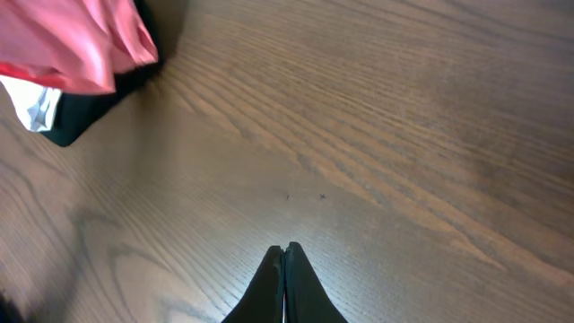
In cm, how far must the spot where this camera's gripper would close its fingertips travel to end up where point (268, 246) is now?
22.1

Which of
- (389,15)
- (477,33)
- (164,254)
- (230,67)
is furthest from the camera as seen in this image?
(230,67)

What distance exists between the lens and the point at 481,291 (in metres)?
0.23

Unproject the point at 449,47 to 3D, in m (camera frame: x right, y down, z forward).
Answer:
(0.168, -0.115, 0.292)

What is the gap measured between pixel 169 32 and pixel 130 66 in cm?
9.1

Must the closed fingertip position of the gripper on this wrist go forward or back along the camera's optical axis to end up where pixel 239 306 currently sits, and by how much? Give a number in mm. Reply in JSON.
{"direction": "back", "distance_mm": 37}

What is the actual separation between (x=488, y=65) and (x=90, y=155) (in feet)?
1.75

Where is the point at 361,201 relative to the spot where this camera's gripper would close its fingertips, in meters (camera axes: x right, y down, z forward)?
(0.076, 0.006, 0.191)

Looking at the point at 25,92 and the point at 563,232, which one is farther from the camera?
the point at 25,92

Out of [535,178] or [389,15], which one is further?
[389,15]

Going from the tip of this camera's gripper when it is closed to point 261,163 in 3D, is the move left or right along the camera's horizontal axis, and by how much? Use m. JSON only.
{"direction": "left", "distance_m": 0.026}

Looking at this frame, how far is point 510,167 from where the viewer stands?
0.25m

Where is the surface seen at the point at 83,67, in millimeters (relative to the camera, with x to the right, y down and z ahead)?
(-252, -116, 363)

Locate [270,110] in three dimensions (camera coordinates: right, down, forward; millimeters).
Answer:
(-17, -59, 350)

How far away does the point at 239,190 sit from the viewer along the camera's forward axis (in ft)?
1.11

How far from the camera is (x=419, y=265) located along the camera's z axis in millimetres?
254

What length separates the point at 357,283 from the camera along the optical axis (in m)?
0.27

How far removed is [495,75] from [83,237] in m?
0.54

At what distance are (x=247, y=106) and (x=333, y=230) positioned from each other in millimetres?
183

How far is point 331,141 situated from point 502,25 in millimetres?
198

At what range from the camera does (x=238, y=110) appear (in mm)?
367

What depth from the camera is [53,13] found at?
34.0 cm

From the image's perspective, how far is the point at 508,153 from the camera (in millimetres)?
251

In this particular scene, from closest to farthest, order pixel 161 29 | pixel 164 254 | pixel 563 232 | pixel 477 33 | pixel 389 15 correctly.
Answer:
pixel 563 232
pixel 477 33
pixel 389 15
pixel 164 254
pixel 161 29

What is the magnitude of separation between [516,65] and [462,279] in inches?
7.85

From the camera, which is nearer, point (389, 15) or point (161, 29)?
point (389, 15)

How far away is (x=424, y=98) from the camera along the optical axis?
28.9 centimetres
